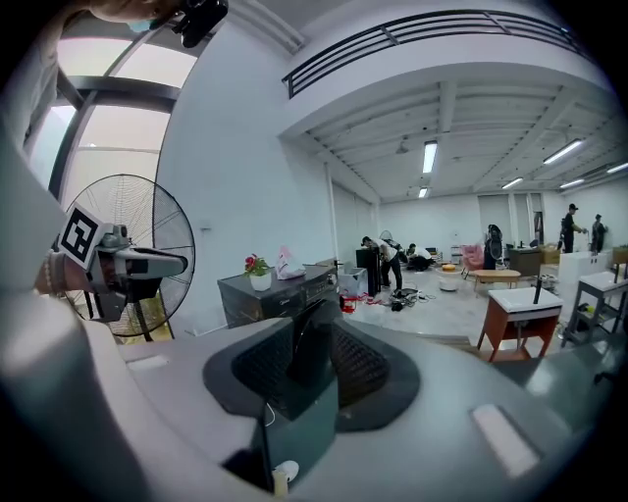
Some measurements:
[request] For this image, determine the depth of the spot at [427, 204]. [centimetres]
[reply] 449.7cm
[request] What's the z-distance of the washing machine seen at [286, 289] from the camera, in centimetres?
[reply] 59.8cm
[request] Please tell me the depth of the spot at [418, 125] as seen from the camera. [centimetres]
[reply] 152.8cm
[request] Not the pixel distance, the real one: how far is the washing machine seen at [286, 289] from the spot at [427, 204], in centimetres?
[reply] 607.2cm
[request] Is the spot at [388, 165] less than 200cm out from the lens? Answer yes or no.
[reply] No
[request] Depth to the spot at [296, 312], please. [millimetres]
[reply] 629mm
